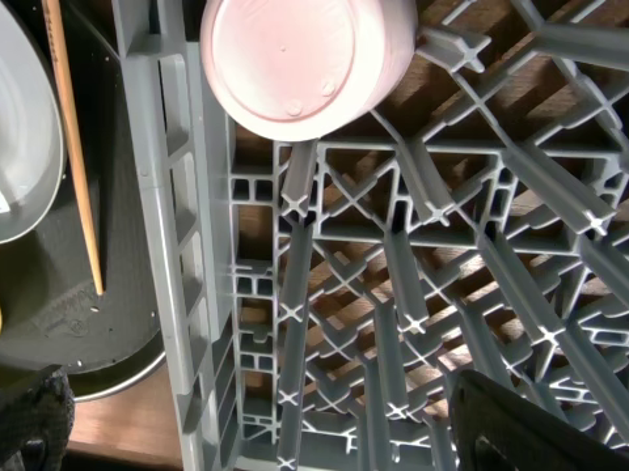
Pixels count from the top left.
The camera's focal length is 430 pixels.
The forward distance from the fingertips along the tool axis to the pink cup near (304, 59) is 0.06 metres.
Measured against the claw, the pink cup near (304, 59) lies right.
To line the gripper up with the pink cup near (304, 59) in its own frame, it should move 0.01 metres to the right and 0.07 metres up.
